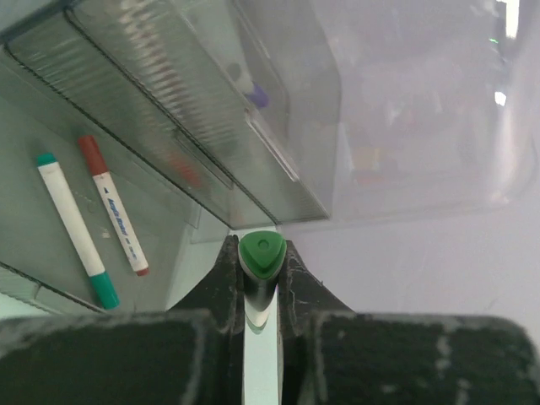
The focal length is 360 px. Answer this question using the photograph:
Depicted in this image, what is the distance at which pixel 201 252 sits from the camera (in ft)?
1.338

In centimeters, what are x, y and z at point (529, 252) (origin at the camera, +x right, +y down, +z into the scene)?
(36.5, 7.1, 50.5)

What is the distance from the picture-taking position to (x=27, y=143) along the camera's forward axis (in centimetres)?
24.5

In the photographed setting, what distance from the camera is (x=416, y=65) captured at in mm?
528

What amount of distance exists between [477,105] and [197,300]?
545 mm

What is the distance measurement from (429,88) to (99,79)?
473 millimetres

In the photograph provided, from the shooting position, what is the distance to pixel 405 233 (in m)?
0.567

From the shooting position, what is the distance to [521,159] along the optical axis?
0.494 meters

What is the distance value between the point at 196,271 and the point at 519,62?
497 mm

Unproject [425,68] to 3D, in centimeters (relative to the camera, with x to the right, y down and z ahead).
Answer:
(22.6, -19.4, 52.4)

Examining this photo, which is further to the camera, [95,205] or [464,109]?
[464,109]

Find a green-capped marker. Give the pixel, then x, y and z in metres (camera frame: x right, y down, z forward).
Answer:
(261, 251), at (-0.003, 0.016, 0.116)

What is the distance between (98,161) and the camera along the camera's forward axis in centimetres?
27.9

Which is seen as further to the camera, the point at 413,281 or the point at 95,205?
the point at 413,281

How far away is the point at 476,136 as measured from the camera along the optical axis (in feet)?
1.678

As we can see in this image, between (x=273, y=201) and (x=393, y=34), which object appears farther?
(x=393, y=34)

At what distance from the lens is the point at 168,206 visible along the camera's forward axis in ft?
1.203

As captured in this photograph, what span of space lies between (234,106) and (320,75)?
0.325m
